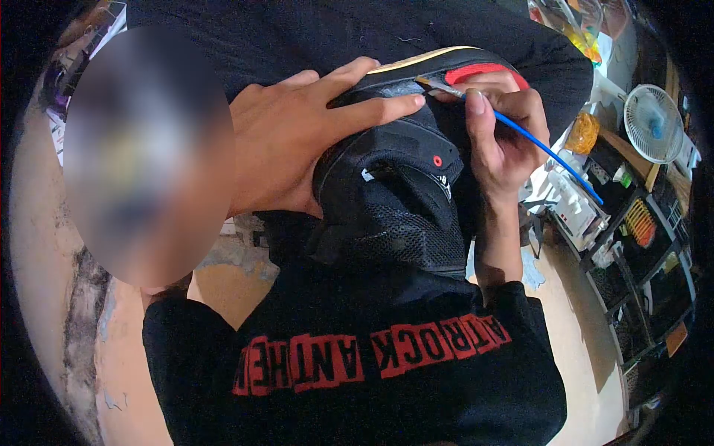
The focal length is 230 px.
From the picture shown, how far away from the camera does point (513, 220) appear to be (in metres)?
0.221

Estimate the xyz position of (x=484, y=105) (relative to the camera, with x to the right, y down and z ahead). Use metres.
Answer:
(0.080, -0.073, 0.116)

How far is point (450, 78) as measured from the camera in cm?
15.2

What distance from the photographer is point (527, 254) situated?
67.5cm

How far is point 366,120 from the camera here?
0.456 ft

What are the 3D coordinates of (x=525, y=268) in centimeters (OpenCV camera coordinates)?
(58.4, 17.5, 62.6)

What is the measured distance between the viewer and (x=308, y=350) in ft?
0.548

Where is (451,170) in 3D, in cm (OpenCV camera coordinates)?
(7.5, -3.9, 17.2)

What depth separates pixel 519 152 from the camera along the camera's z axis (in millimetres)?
131

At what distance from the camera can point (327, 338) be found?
6.96 inches

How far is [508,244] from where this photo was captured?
244 millimetres

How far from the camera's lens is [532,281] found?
0.581 metres
